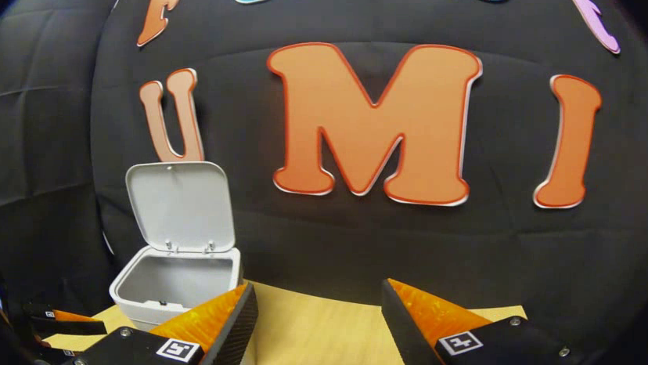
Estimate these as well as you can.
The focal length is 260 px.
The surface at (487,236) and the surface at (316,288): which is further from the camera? surface at (316,288)
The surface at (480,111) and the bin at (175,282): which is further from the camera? bin at (175,282)
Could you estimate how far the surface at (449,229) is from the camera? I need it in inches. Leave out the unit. 21.7
